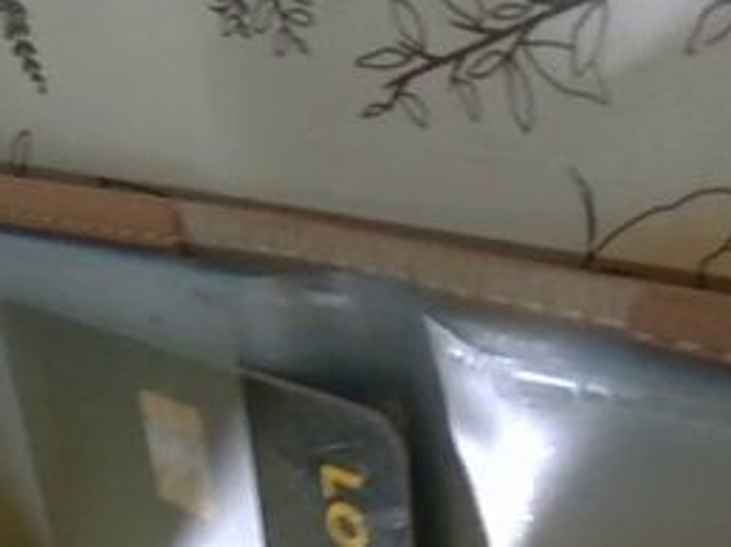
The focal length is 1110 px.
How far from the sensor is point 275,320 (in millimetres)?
87

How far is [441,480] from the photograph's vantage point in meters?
0.081

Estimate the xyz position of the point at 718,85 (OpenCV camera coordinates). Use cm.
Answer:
(2.0, -1.0, 6.4)

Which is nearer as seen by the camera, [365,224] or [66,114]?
[365,224]

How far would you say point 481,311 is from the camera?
7.6cm

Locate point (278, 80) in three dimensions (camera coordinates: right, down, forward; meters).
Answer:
(-0.007, -0.015, 0.088)

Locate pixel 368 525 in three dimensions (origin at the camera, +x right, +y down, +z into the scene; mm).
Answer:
(0, 20, 85)

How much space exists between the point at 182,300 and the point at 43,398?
0.029 meters

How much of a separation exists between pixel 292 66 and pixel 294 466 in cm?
3.1

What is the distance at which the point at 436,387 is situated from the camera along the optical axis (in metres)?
0.079

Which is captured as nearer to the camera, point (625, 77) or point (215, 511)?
point (625, 77)

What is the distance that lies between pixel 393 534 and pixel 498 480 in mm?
11

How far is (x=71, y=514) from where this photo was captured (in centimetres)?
11.8

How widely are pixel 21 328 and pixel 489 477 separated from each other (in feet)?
0.186

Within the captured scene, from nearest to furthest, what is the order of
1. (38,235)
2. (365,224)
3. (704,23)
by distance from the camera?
(704,23) < (365,224) < (38,235)

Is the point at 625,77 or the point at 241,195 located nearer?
the point at 625,77

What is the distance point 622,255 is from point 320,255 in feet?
0.082

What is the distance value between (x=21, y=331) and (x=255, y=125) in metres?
0.038

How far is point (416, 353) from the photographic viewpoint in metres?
0.079

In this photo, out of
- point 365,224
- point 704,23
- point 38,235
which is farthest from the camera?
point 38,235

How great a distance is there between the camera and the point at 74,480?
4.52 inches

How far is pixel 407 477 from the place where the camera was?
81mm

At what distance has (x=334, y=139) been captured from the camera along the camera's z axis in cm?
8.5
